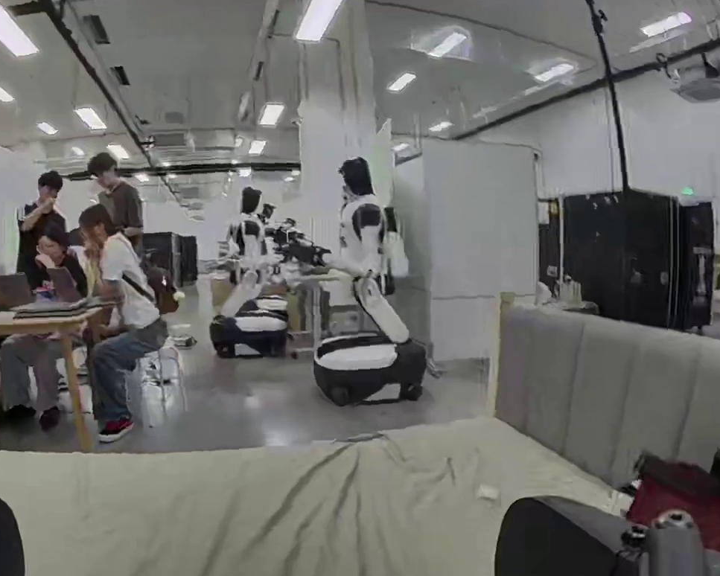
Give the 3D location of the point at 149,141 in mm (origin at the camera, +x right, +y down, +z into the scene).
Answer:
(-4239, -3113, 7654)

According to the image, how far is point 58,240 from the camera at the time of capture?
2079 millimetres

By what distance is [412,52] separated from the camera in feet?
22.72

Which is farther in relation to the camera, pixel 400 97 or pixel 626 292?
pixel 400 97

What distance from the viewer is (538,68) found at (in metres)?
7.32

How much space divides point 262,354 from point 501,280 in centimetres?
216.2

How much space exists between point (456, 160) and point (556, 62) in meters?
6.39

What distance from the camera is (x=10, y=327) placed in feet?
4.44

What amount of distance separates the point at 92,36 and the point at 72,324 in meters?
6.96

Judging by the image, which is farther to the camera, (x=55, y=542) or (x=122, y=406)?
(x=122, y=406)

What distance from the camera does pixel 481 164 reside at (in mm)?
3207

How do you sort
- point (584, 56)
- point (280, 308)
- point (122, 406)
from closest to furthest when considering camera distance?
point (122, 406)
point (280, 308)
point (584, 56)

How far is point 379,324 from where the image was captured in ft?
8.97

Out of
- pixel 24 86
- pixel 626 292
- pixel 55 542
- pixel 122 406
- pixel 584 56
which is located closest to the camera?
pixel 55 542

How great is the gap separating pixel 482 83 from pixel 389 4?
262.7cm

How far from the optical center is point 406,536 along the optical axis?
2.296 ft

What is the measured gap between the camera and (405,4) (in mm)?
6108

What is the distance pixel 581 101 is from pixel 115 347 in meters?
7.61

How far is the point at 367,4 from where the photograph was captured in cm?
615.7

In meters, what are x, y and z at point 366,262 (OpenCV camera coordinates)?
(0.043, -0.153, 2.538)

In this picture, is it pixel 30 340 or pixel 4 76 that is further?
pixel 4 76

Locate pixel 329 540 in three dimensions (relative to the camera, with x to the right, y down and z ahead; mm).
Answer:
(-36, 459, 686)

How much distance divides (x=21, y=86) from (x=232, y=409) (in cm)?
730.6
